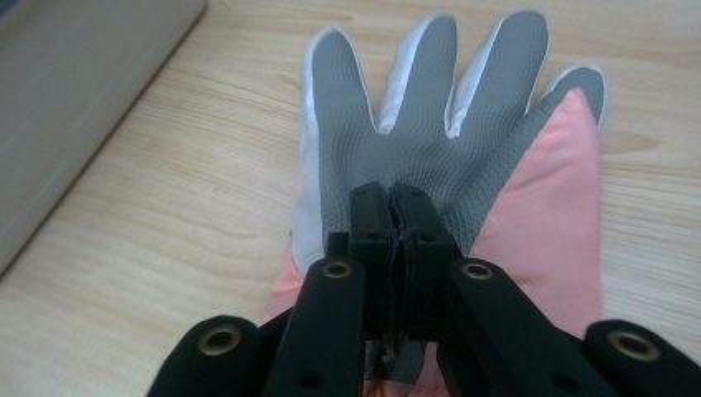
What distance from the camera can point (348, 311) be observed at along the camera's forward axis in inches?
2.38

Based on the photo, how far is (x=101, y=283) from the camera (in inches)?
6.49

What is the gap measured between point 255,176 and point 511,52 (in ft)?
0.453

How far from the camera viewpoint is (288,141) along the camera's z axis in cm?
18.8

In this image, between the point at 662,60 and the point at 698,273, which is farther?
the point at 662,60

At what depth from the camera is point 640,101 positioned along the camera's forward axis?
17.0 centimetres

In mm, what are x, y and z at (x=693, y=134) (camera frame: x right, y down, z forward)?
(152, -28, 158)

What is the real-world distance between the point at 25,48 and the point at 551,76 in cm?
24.6

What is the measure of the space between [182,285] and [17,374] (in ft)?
0.245

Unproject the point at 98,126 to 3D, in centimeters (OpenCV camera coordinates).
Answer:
(-14.0, -4.0, 19.8)

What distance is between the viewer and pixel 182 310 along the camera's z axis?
0.154m

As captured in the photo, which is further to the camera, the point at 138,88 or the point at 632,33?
the point at 138,88

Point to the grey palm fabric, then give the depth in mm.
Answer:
(414, 149), 163 mm

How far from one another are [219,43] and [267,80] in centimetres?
5.4

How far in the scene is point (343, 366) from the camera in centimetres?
4.9

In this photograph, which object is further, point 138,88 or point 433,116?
point 138,88

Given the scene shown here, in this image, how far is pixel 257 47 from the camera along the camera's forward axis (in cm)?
22.8

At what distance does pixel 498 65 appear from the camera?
0.170m
